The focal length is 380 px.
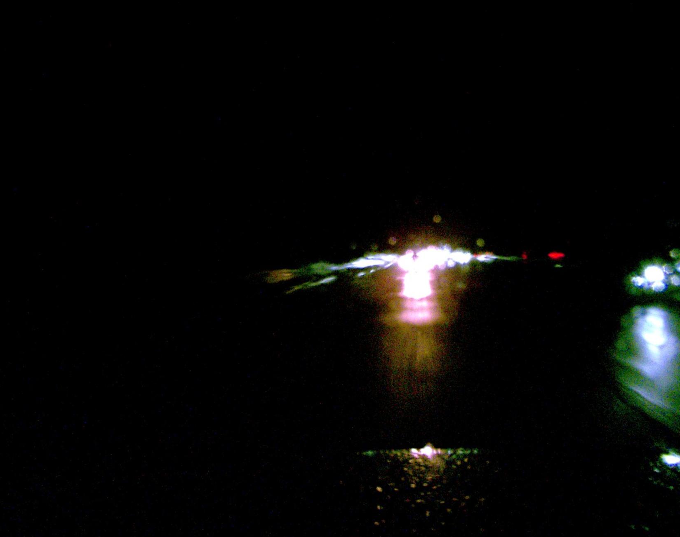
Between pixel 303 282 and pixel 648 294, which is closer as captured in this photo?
pixel 648 294

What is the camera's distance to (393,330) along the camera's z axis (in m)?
8.28

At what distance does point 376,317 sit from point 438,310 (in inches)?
74.7

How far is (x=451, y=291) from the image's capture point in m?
15.5

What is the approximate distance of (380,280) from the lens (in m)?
22.9

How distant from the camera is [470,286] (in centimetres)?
1691

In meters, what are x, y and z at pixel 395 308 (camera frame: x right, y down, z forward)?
(1.71, 1.22, 11.34)

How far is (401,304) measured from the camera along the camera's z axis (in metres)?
12.1

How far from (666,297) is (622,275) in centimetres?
145

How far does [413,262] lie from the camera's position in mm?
32603

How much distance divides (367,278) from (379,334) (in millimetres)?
17423

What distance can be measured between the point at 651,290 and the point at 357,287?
12.4 m

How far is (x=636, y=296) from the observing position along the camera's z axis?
35.7 feet

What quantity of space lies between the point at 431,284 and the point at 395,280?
4.03m

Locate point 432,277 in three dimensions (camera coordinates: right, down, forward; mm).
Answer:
(6185, 606, 24564)

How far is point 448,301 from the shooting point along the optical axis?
40.9 feet

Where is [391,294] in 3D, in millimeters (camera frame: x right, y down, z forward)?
(2109, 1059, 15126)

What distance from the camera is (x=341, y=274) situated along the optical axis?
93.9 ft

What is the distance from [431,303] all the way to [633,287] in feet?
22.9
